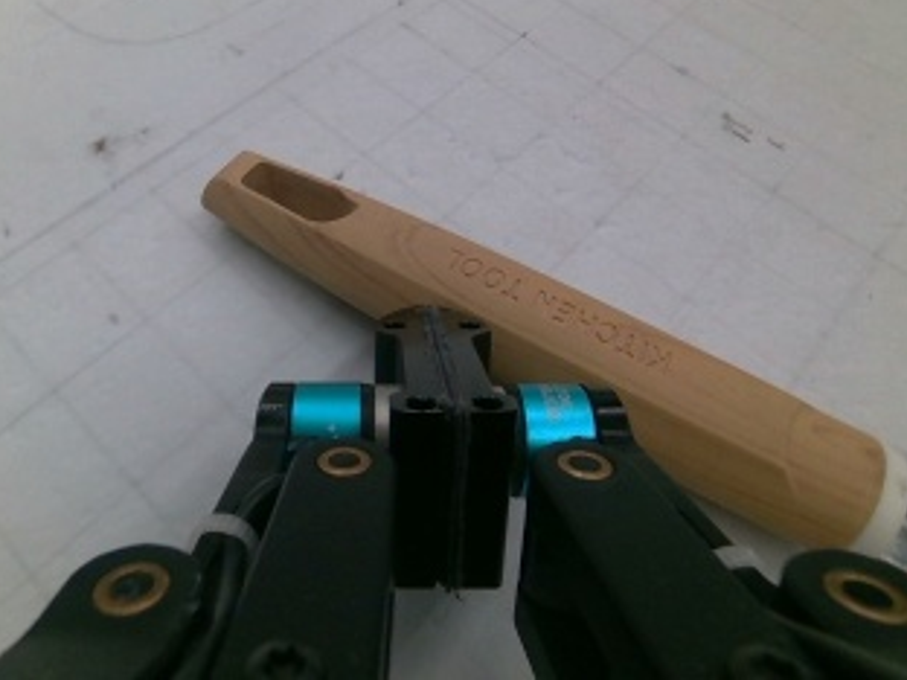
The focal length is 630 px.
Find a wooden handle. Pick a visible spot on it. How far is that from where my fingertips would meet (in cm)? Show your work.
Where the fingertips would meet: pixel (420, 373), depth ≈ 11.4 cm
Wooden handle: pixel (766, 454), depth ≈ 9.9 cm
Ahead = object depth - fingertip depth = 9.9 - 11.4 = -1.5 cm
Right of the fingertips ≈ 5.3 cm
Down from the fingertips ≈ 1.2 cm
Straight-line distance = √(ahead² + right² + down²) = √((-1.5)² + 5.3² + 1.2²) = 5.6 cm
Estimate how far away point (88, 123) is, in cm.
14.1
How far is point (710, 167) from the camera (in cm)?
14.4
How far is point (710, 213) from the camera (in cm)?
13.8
